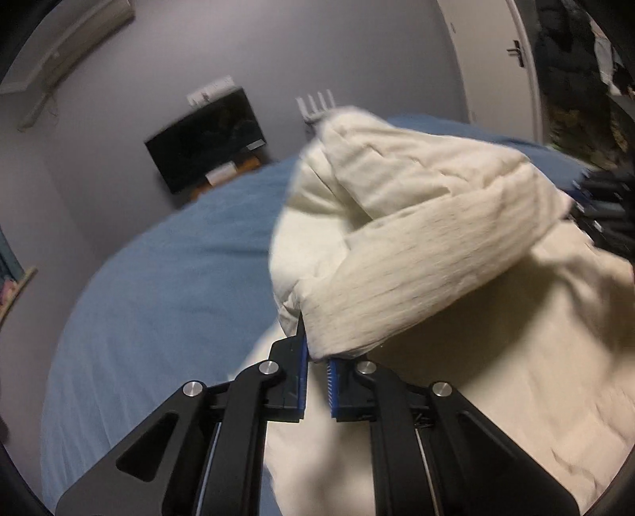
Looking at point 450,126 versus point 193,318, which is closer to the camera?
point 193,318

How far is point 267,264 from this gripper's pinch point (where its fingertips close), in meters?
0.260

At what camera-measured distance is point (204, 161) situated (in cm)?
137.3

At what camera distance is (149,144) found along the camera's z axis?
1.194 meters

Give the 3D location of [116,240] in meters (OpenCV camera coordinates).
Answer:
(-1.642, -0.157, 1.512)

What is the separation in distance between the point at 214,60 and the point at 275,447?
6.183 feet

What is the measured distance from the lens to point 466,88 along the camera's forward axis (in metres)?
1.577

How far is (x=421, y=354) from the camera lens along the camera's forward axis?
0.179 metres

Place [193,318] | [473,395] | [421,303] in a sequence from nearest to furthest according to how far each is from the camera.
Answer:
1. [421,303]
2. [473,395]
3. [193,318]

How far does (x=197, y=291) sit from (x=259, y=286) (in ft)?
0.426

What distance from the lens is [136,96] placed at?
1.066 meters

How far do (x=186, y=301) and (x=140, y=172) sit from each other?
5.218 feet

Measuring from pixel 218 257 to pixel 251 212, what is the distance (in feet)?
0.483

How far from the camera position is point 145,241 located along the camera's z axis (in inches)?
27.95

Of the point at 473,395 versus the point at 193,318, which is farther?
the point at 193,318

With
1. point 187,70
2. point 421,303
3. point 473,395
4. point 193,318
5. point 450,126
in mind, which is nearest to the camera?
point 421,303

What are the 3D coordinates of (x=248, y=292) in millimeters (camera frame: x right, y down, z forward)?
(-98, 47, 342)

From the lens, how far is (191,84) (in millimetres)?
1169

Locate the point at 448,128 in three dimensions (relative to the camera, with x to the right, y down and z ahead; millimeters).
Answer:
(382, -381, 559)

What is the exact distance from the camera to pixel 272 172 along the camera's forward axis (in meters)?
0.747

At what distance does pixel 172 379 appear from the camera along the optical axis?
255 millimetres

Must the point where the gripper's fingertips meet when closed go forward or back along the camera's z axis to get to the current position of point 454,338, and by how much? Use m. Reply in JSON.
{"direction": "forward", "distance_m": 0.046}

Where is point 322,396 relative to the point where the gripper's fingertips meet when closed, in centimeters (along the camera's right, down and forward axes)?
(0.6, 8.2, 5.6)

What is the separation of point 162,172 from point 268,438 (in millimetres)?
1675

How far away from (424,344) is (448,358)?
2.5 centimetres

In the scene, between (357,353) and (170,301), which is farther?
(170,301)

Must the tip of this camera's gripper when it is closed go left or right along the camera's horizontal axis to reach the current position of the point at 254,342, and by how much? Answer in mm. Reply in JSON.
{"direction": "left", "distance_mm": 72}
